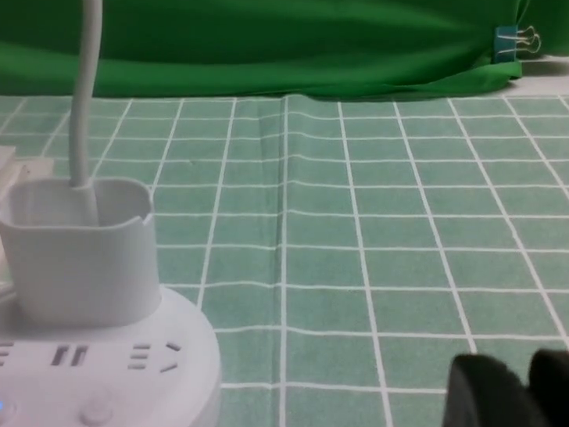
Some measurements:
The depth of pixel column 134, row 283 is 32.8 centimetres.
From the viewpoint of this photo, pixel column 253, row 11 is 55.9 centimetres away.
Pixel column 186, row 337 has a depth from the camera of 33.1 centimetres.
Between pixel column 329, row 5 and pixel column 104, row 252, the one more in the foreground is pixel column 104, row 252.
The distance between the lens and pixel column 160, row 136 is 55.3 centimetres.
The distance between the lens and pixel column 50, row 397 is 29.7 centimetres.
